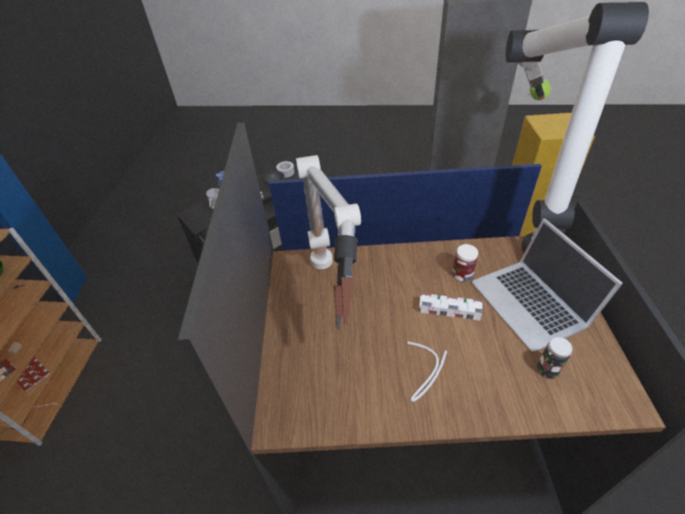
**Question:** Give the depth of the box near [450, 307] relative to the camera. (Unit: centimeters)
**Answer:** I'd estimate 137 cm.

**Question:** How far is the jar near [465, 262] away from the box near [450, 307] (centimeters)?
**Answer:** 16 cm or so.

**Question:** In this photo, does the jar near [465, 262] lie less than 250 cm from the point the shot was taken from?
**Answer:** Yes.

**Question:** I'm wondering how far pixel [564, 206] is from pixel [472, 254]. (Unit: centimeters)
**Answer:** Best guess: 33 cm.

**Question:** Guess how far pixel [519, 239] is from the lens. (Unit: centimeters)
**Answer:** Pixel [519, 239] sits about 163 cm away.

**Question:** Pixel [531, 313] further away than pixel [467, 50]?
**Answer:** No.

